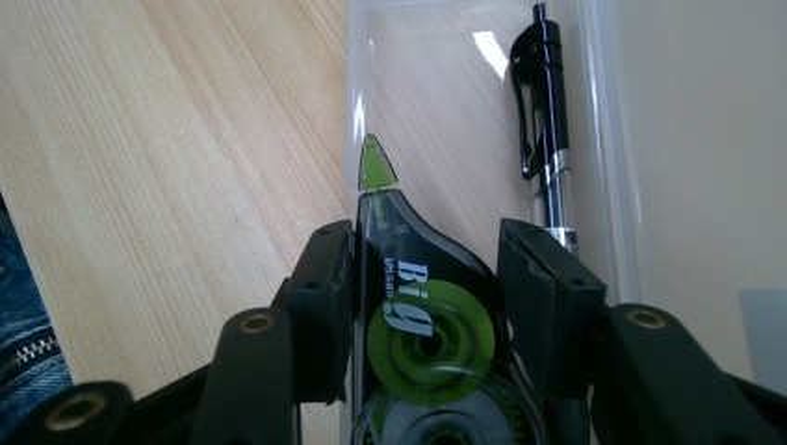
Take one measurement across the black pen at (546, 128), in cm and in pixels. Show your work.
Actual size ≈ 1.4 cm
Edges: (521, 131), (567, 127)
Size in pixels = √((567 - 521)² + (131 - 127)²) = 46 px
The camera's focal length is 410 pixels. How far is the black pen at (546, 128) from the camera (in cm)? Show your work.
Distance from the camera = focal length × actual size / size in pixels = 410 × 1.4 / 46 = 12.5 cm
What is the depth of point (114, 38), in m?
0.162
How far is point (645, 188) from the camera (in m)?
0.126
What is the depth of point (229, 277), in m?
0.137
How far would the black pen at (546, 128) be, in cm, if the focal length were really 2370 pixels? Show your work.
Distance from the camera = focal length × actual size / size in pixels = 2370 × 1.4 / 46 = 72.1 cm
